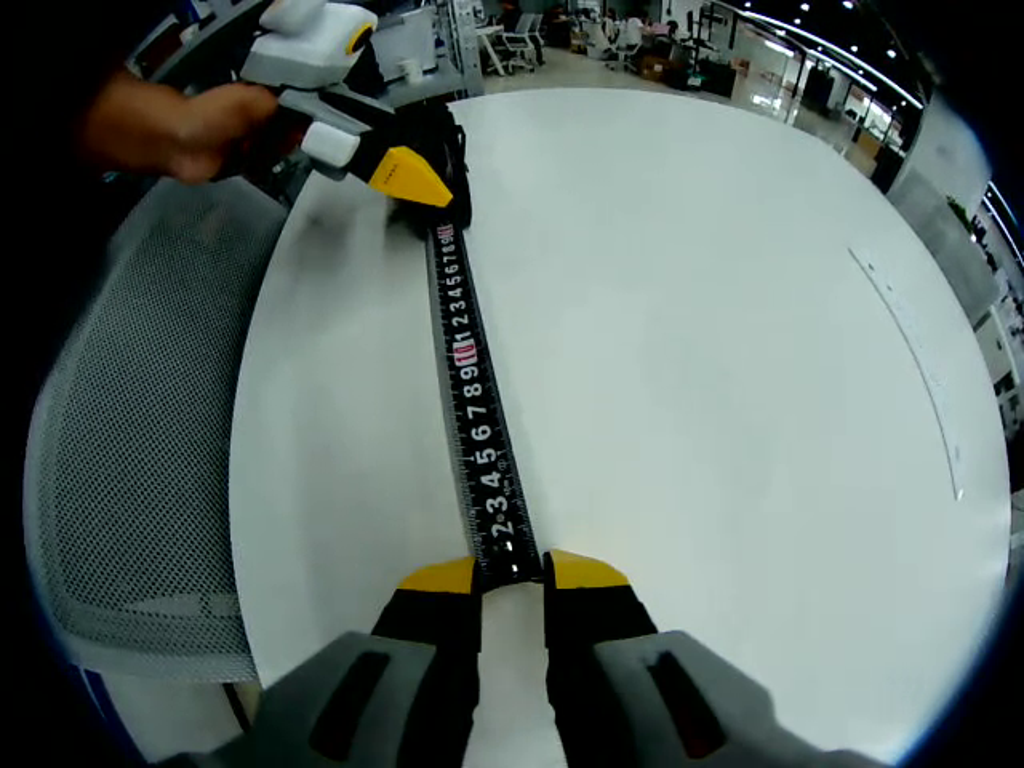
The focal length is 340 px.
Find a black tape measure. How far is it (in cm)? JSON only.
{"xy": [500, 532], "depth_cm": 11.8}
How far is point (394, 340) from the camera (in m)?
0.183
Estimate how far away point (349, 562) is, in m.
0.135
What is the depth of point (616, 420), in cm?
15.6
